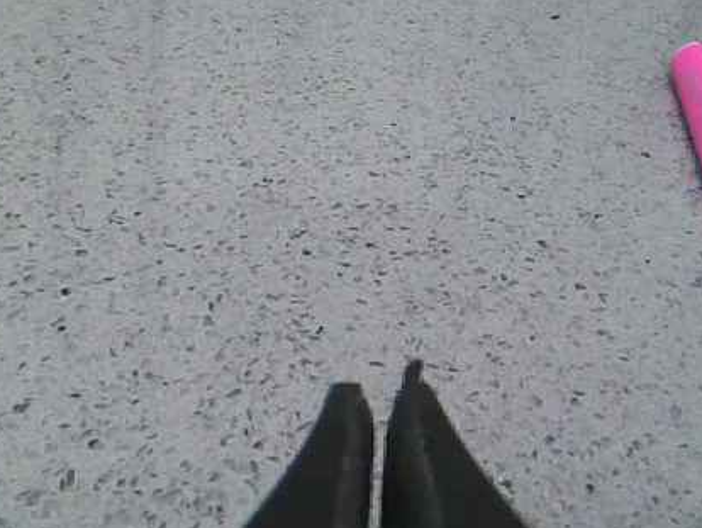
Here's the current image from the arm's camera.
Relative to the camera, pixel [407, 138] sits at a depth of 27 cm.
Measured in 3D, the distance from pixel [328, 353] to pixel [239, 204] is 6 cm.
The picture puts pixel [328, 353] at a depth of 19 cm.
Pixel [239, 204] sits 23 cm from the camera.
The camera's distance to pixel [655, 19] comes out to 38 cm.
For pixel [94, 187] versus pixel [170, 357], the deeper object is pixel [94, 187].
